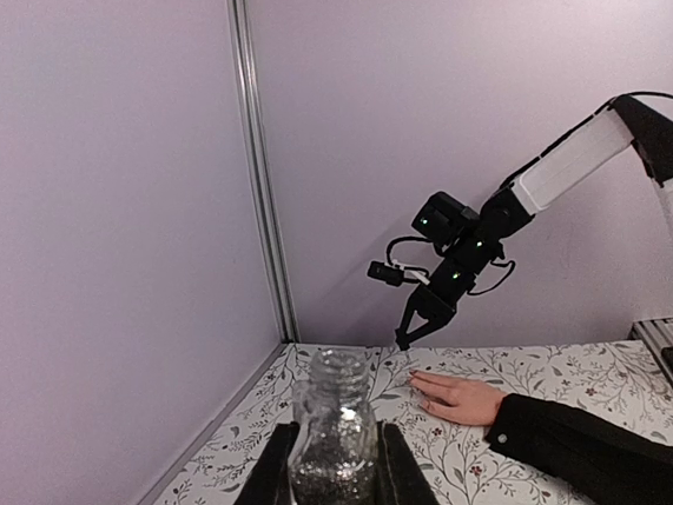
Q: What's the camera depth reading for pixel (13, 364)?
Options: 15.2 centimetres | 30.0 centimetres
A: 30.0 centimetres
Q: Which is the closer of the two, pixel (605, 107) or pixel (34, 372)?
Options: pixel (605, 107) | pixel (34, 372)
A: pixel (34, 372)
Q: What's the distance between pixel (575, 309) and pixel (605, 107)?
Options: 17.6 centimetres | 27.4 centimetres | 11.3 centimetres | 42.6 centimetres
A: 42.6 centimetres
